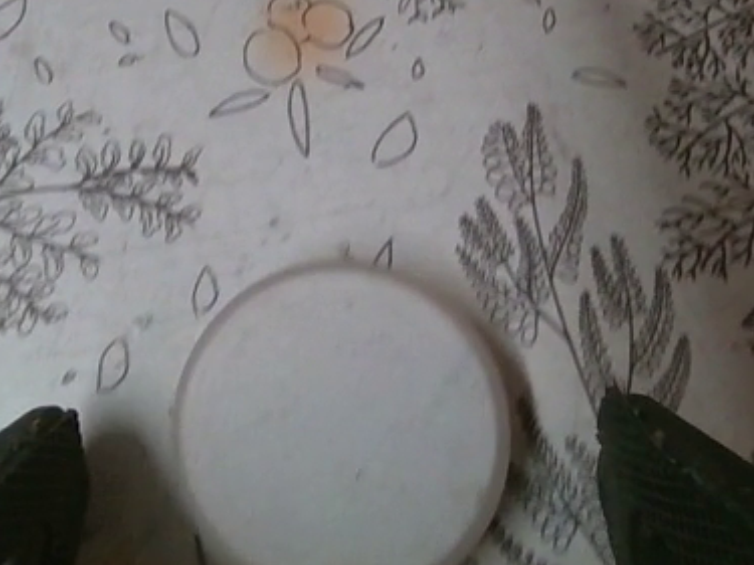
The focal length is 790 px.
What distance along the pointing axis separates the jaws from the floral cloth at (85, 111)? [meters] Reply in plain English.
Projected onto the approach axis, the distance from the fingertips to the floral cloth at (85, 111) comes to 0.035 m.
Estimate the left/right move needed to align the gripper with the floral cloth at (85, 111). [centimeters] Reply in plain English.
The lateral move that lines the hand up with the floral cloth at (85, 111) is 3.7 cm to the left.
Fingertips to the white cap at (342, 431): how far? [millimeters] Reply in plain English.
The white cap at (342, 431) sits 2 mm from the gripper's fingertips.
